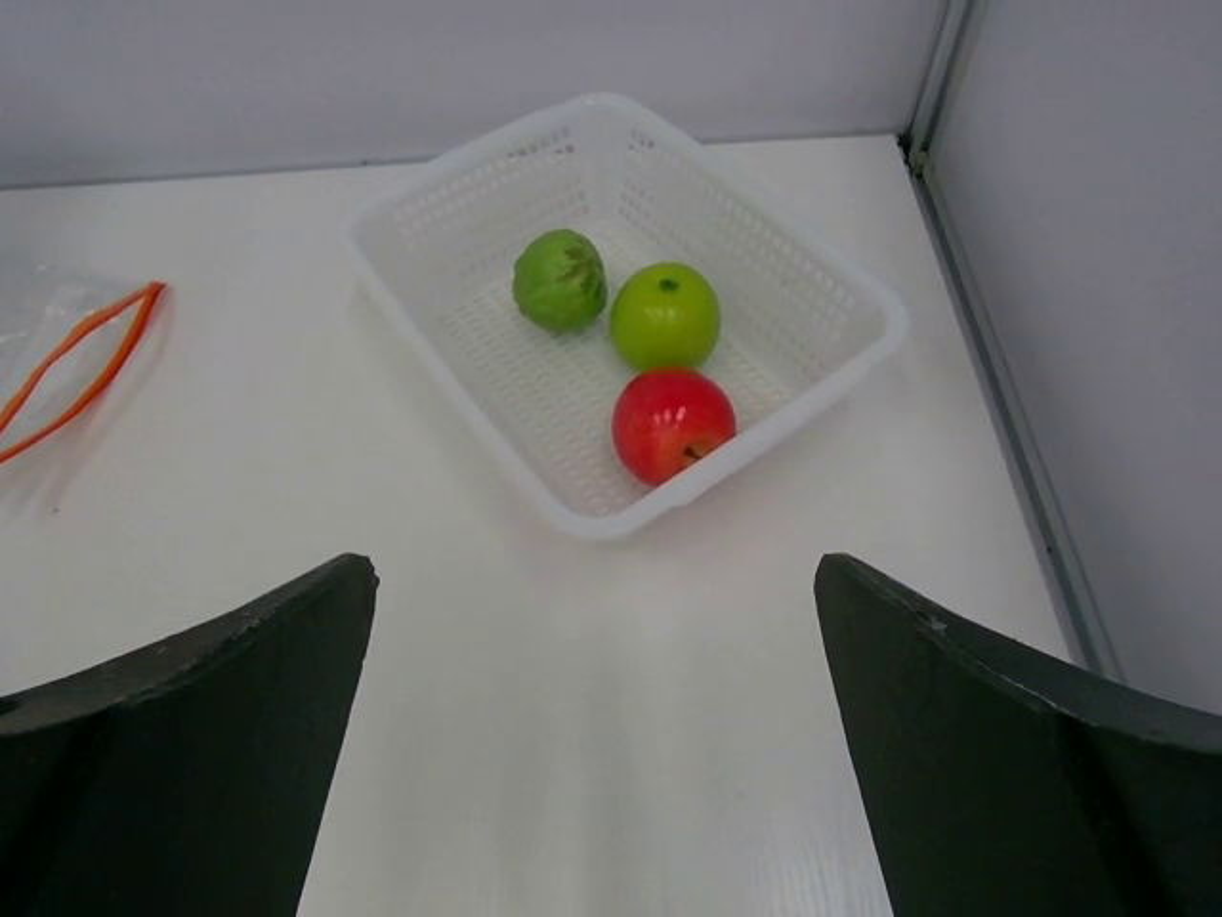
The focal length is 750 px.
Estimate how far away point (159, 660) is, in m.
0.09
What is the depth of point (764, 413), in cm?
55.3
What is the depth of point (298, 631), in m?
0.11
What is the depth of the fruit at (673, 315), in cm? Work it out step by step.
Physical size ~ 7.8 cm
Endpoints: (610, 320), (721, 312)
Apparent size = sqrt((721 - 610)**2 + (320 - 312)**2) = 111 px
Distance = focal length * physical size / apparent size = 750 * 7.8 / 111 = 52.7 cm
